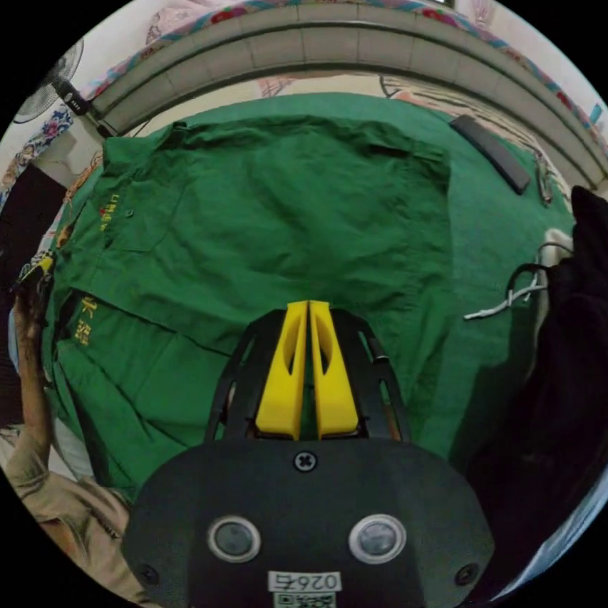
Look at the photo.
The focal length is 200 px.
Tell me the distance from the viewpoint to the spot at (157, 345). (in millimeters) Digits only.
321
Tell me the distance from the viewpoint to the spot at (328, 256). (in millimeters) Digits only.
289
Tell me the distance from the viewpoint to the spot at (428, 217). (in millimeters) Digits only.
287
